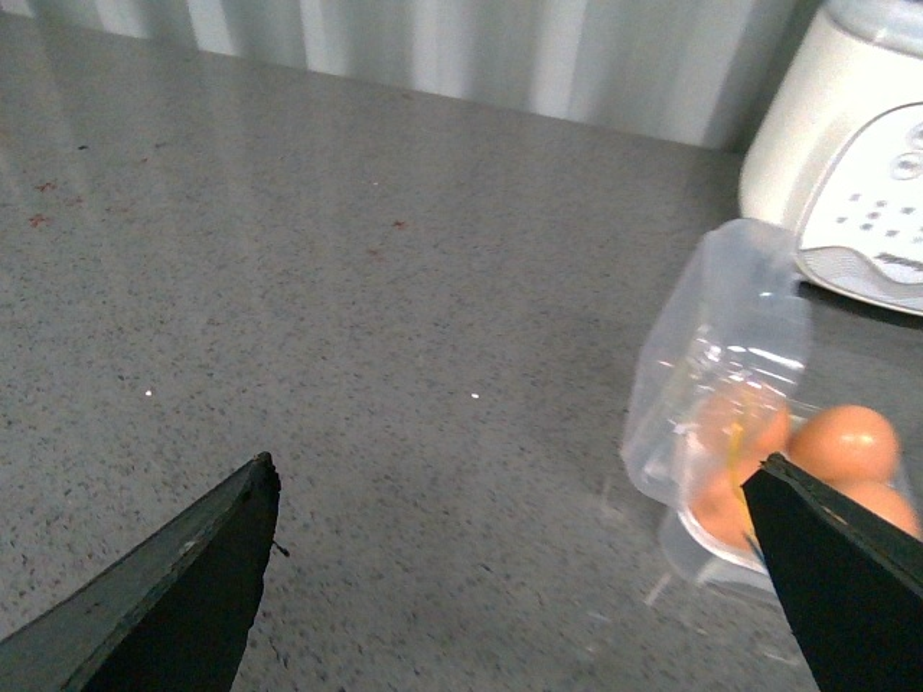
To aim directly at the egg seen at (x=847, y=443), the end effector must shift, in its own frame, down.
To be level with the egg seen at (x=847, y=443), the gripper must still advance 12.5 cm.
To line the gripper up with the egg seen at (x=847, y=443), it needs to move 16.5 cm right.
